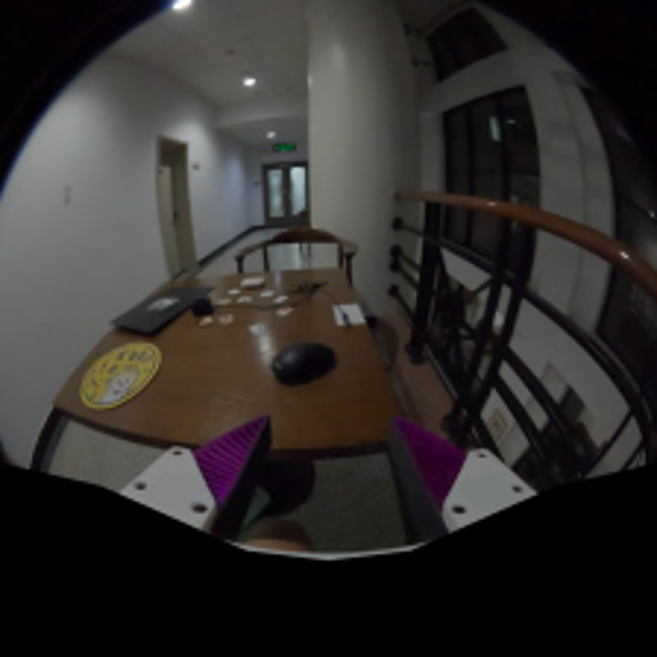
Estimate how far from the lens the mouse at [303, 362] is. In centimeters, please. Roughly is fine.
Roughly 39 centimeters.

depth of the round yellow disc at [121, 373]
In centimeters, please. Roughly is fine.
Roughly 38 centimeters.

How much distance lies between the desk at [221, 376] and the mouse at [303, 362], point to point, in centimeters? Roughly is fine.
Roughly 14 centimeters.

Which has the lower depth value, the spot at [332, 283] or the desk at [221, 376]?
The desk at [221, 376].

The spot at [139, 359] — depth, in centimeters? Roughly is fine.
Roughly 43 centimeters.

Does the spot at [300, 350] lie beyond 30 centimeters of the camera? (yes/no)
Yes.

